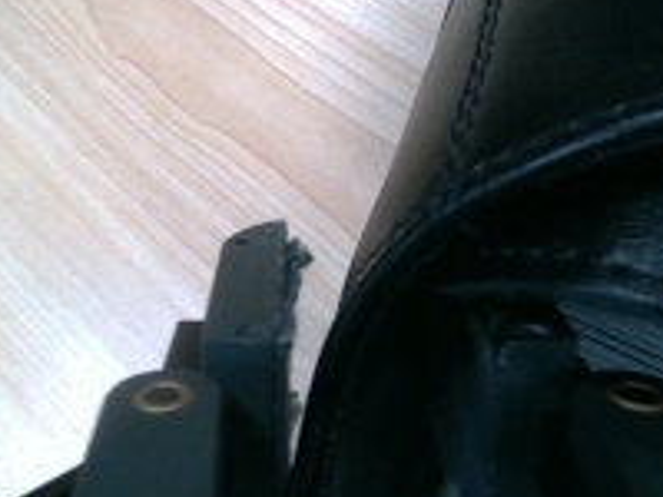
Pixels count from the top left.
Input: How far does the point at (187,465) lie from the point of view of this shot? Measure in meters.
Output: 0.063 m
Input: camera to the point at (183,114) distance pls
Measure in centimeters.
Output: 18.0 cm
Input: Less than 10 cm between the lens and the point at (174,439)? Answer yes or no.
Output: Yes
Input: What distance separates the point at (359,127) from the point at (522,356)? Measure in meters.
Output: 0.098 m
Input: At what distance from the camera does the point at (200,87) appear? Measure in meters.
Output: 0.180 m
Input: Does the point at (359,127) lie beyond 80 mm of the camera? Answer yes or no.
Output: Yes
